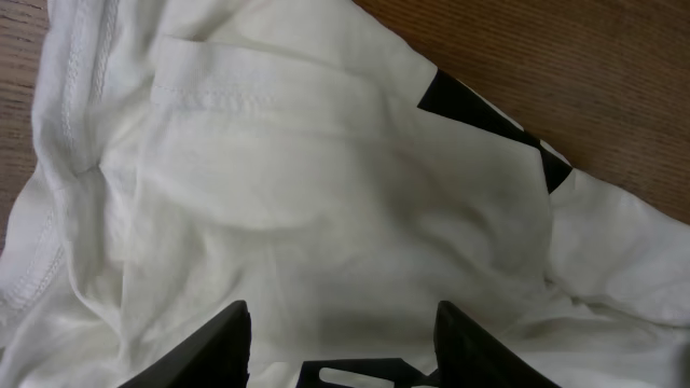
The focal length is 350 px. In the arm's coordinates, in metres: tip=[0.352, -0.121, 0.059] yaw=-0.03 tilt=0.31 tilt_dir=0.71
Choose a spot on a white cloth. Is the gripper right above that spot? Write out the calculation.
White cloth: at (252, 178)
Where the gripper would land: (311, 239)
Offset right in the image ≈ -0.023 m
Offset up in the image ≈ 0.026 m
Image right, in the arm's axes = (cos(yaw), sin(yaw)) = (cos(-0.03), sin(-0.03)) = (1.000, -0.030)
Image up, in the arm's axes = (-sin(yaw), cos(yaw)) = (0.030, 1.000)
Move = offset right × image right + offset up × image up = -0.023 × (1.000, -0.030) + 0.026 × (0.030, 1.000) = (-0.022, 0.027) m
Target = tip + move = (0.352, -0.121) + (-0.022, 0.027) = (0.330, -0.094) m
Length of the move = √((-0.022)² + 0.027²) = 0.035 m
Lined up (within 0.02 m)? 0.035 ≥ 0.02, so no
